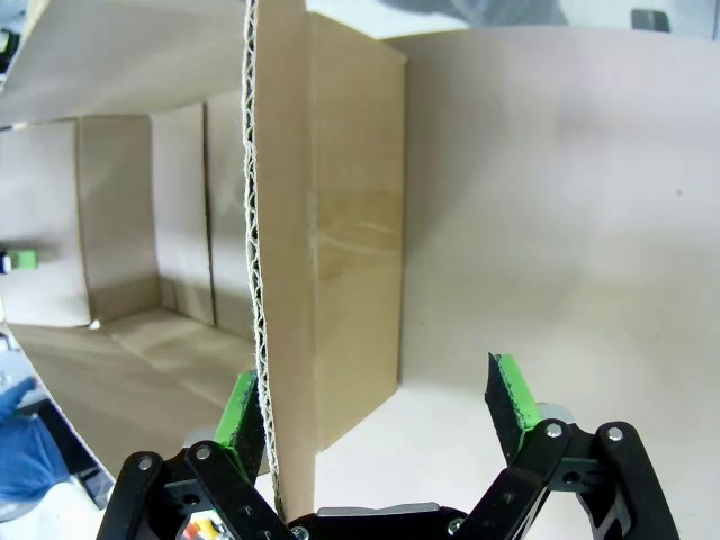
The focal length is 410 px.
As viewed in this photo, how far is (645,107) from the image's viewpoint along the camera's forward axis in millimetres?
178

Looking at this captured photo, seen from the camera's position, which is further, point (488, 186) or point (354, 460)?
point (354, 460)

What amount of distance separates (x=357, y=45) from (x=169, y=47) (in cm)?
11.7

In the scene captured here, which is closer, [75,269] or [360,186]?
[360,186]

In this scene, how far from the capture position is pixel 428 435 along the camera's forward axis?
0.312 m

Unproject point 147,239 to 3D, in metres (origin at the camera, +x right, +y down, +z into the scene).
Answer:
(-0.268, -0.051, 0.466)

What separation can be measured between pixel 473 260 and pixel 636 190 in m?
0.115

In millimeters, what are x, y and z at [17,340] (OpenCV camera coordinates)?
(-354, 63, 312)

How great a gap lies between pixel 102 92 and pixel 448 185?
303 mm

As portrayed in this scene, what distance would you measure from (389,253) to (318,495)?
299 mm

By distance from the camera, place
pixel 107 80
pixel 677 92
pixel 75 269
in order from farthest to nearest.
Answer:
pixel 75 269 → pixel 107 80 → pixel 677 92

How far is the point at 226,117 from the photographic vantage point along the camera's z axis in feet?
1.172

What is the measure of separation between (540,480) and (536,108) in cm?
21.5

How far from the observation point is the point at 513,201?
23.8 centimetres

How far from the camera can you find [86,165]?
0.377 m

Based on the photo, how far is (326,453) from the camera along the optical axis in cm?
38.5

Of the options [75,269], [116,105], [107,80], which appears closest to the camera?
[107,80]

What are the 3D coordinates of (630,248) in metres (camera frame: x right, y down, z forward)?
(0.157, -0.018, 0.202)

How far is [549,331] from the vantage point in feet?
0.791

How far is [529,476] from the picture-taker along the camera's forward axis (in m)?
0.076

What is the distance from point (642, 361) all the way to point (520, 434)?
173mm

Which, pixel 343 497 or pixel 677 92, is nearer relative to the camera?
pixel 677 92

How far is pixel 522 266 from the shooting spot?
0.243 meters
